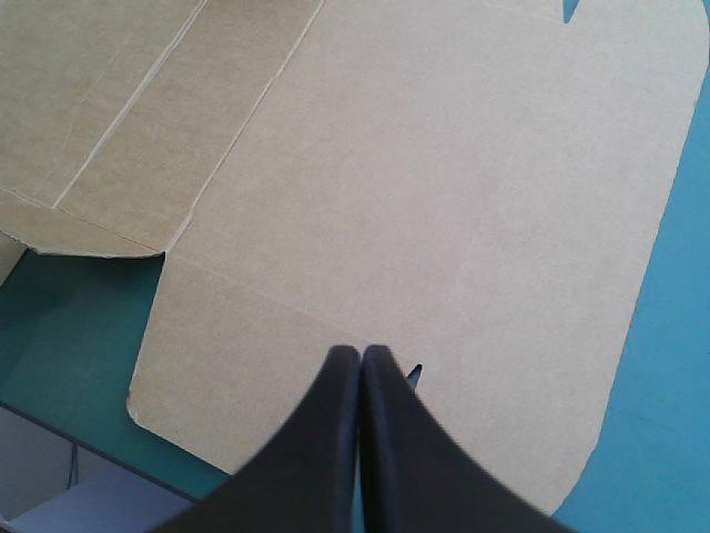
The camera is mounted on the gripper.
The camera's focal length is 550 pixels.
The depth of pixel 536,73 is 39 cm.
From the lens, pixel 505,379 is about 31 cm away.
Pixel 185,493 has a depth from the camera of 31 cm.
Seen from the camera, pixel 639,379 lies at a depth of 31 cm.
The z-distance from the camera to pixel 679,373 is 31 cm.
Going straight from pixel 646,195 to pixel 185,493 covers 33 cm.
